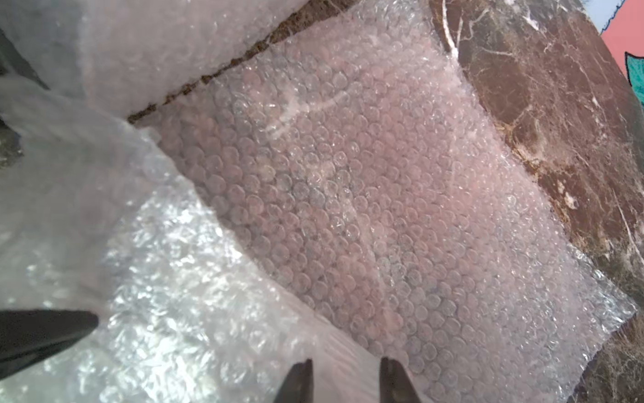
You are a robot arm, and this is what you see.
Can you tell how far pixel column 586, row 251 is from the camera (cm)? 25.3
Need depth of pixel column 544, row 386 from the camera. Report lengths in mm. 212
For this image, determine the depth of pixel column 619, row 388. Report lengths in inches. 9.3
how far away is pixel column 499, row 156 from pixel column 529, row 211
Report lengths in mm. 48
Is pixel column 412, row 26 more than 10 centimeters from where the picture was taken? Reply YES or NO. YES
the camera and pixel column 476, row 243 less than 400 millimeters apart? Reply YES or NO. YES
